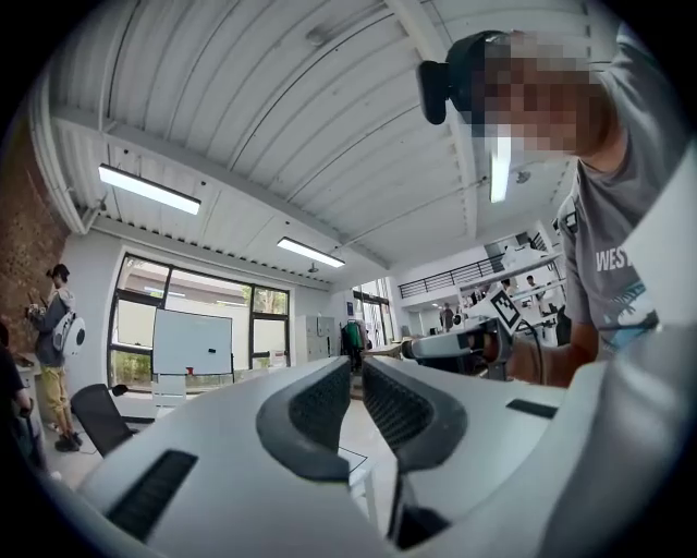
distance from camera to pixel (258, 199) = 4.8 ft
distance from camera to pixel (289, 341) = 11.8 ft
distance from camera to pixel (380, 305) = 19.5 ft
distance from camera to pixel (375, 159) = 4.7 ft
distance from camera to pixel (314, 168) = 4.7 ft
